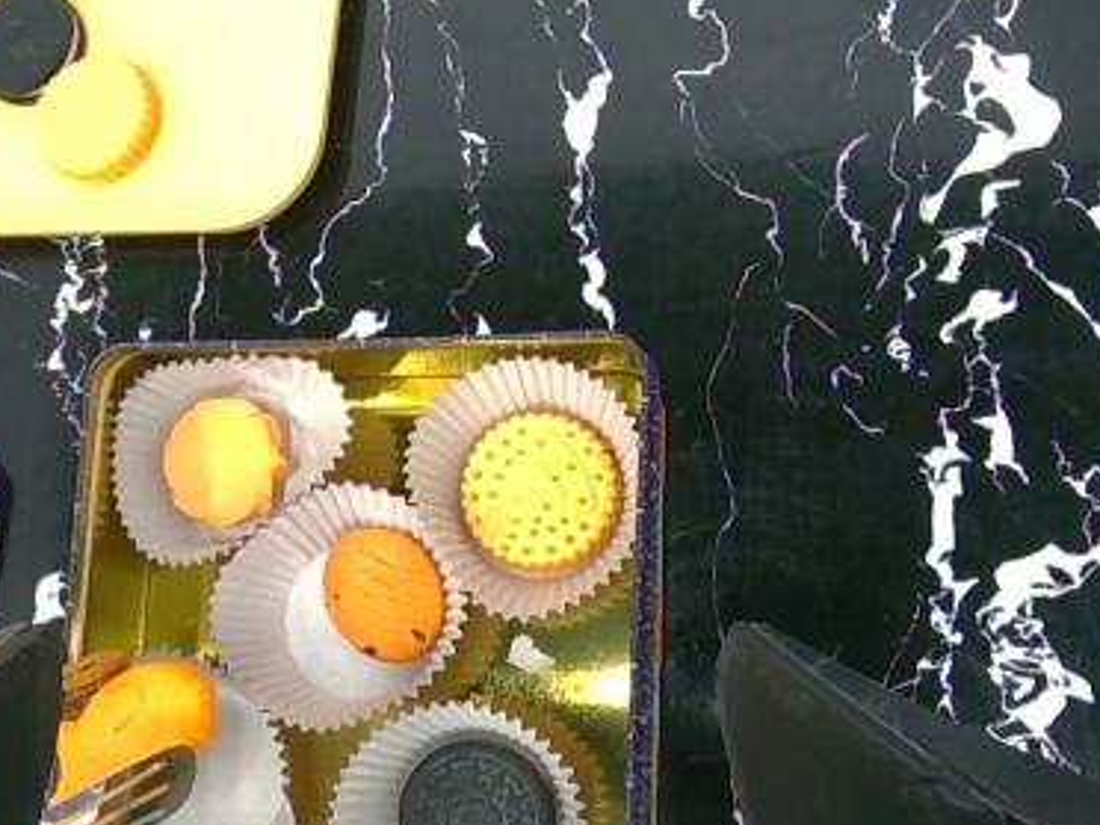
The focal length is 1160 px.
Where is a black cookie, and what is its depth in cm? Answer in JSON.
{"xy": [477, 799], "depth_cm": 33.6}
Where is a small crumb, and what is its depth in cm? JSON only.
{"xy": [521, 654], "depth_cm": 35.0}
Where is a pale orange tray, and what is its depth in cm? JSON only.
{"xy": [226, 16], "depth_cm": 41.9}
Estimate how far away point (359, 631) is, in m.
0.355
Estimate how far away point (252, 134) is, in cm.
40.9
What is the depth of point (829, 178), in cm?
35.2
